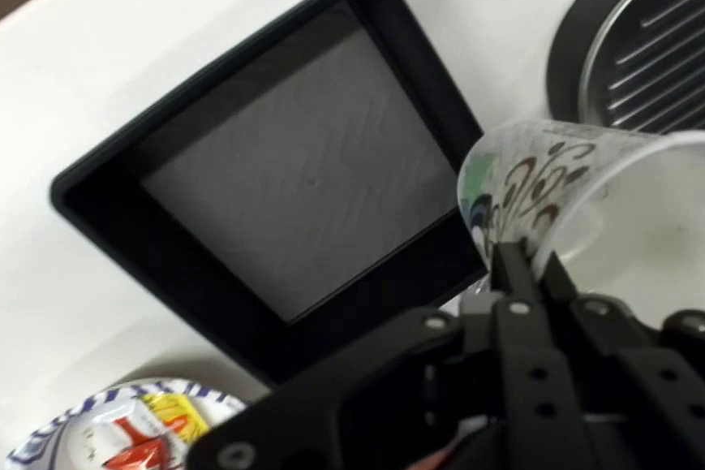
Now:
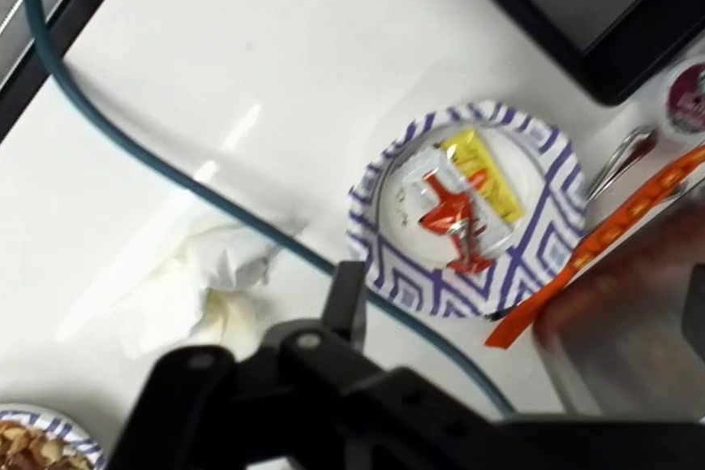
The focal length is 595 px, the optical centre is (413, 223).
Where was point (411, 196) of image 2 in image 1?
[101, 433]
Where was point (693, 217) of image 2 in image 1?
hidden
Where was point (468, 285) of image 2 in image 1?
out of view
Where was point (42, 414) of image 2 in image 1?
out of view
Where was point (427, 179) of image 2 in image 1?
[119, 422]
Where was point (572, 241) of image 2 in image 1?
out of view
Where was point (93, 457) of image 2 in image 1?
out of view
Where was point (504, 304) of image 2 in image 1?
out of view
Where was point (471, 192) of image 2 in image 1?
[168, 435]
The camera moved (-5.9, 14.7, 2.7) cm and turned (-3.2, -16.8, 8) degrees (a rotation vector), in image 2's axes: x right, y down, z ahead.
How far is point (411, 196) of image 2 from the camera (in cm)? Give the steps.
Match in image 1: (101, 433)
Lens distortion: small
Without the rotation = (101, 433) rotated by (3.2, 16.8, -8) degrees = (327, 404)
Shift in y = 404 − 196 = 208 px
Pixels from centre = 404 − 223 = 181 px
Depth = (focal length × move down − pixels from centre × move ahead) / shift = (595 × 14.7 − 181 × 2.7) / 208 = (8746.5 − 488.7) / 208 = 8257.8 / 208 = 39.7 cm
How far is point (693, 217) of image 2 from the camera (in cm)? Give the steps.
Match in image 1: hidden, so can't triangulate
Depth ≈ 40.2 cm
